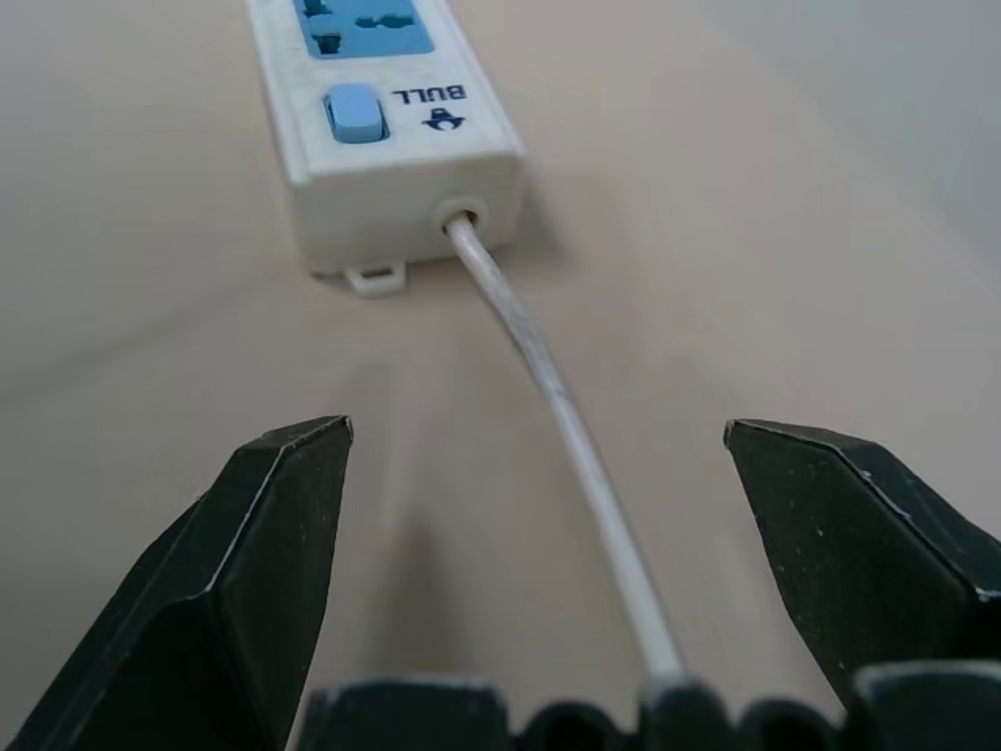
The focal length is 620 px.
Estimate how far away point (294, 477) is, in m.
0.076
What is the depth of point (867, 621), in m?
0.069
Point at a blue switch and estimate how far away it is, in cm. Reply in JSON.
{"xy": [352, 105], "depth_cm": 14.9}
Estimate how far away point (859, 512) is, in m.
0.070
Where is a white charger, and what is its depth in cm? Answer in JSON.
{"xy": [398, 140], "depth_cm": 15.0}
